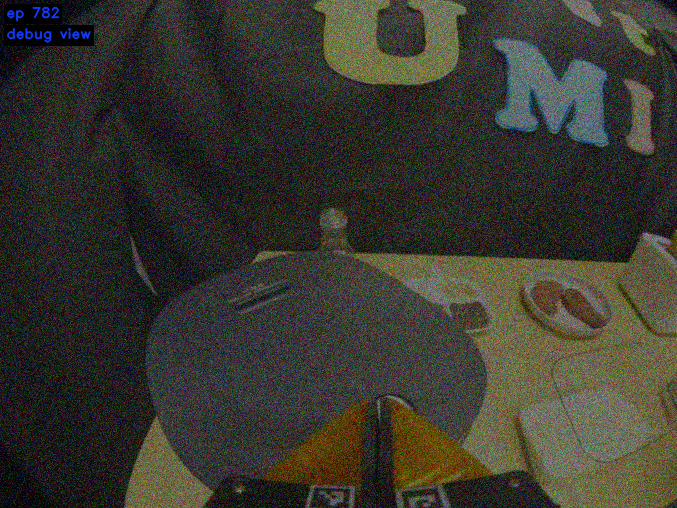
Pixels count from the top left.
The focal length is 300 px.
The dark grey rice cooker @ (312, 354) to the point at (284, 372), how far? approximately 2.7 centimetres
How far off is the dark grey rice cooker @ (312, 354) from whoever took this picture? approximately 20.9 centimetres
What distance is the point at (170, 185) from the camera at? approximately 68.7 centimetres
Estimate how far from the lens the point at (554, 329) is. approximately 45.0 centimetres
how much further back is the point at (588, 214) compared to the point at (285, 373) approximately 50.1 centimetres
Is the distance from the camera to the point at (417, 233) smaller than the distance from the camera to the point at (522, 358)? no
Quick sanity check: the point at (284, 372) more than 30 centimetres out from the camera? no
